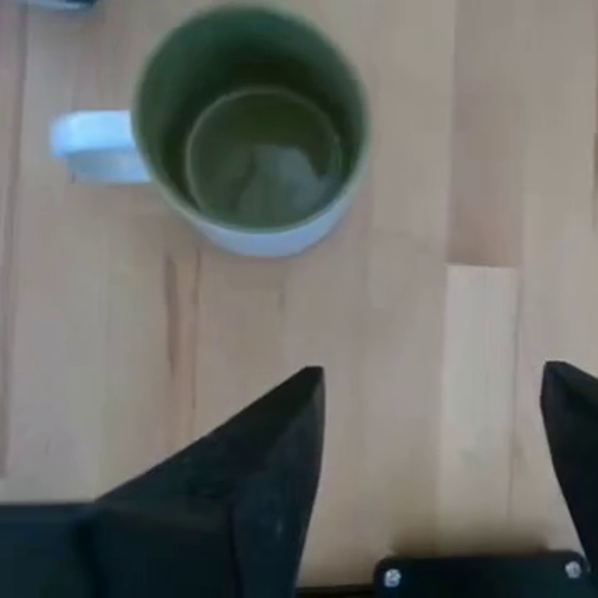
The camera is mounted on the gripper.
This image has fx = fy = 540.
Prompt: how much do i slide the jaws over and up or down so they're lined up on the mug at column 243, row 133
Response: left by 8.7 cm and up by 3.7 cm

Prompt: how much do i slide the jaws over and up or down so they're lined up on the handle at column 92, row 135
Response: left by 12.6 cm and up by 4.2 cm

Prompt: How far does the camera sit from the handle at column 92, row 135?
Response: 21.4 cm

Prompt: Along the approach axis only, how far from the fingertips to the mug at column 243, row 133?
Response: 21.4 cm

